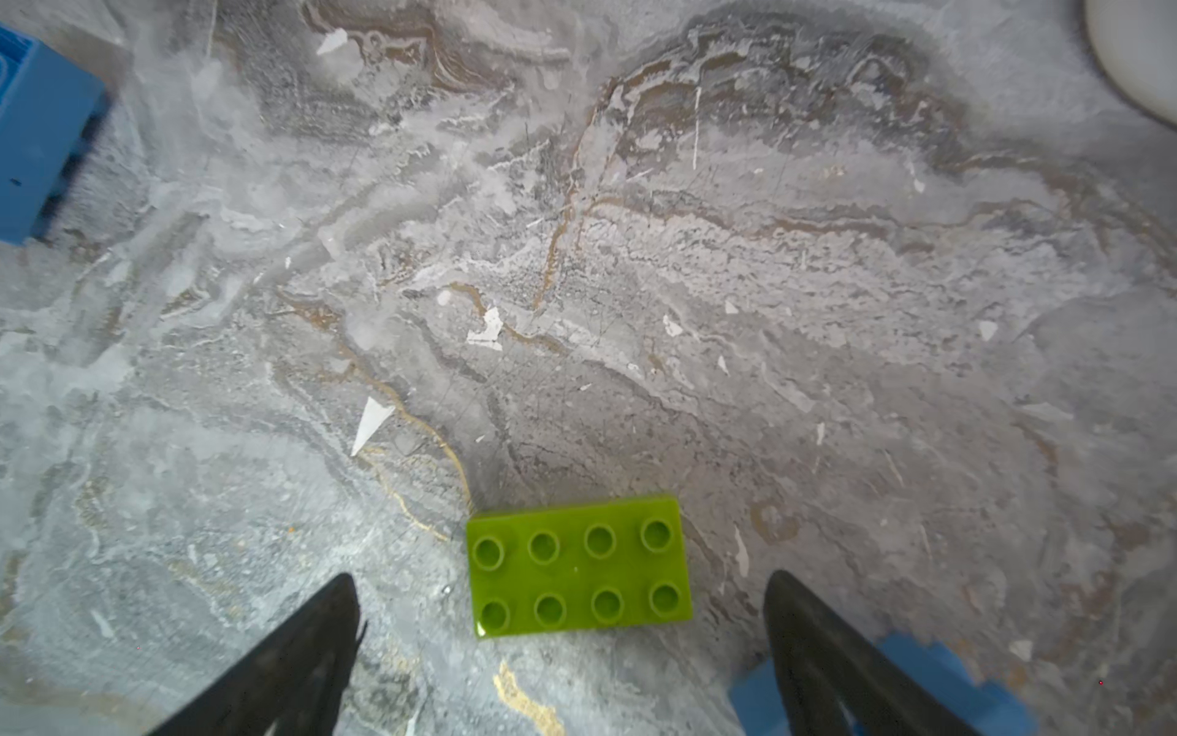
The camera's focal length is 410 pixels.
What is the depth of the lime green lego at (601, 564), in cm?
12.0
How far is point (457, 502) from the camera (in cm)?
13.9
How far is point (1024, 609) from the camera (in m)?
0.122
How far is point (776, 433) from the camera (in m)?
0.133
